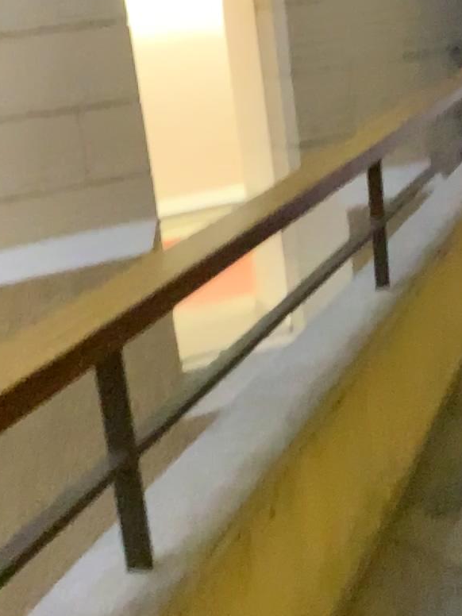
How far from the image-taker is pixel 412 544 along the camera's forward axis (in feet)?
10.2

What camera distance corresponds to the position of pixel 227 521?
2199 millimetres

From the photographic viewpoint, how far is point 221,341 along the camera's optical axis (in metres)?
3.03

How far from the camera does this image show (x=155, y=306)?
2039mm

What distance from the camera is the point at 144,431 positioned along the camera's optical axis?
2262 millimetres

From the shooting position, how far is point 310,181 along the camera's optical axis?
2985mm

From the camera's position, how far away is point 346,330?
3.31 meters

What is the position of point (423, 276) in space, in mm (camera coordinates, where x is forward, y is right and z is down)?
(3928, 598, -99)

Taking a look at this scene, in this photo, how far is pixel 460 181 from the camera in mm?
4679

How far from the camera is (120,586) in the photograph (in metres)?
2.01
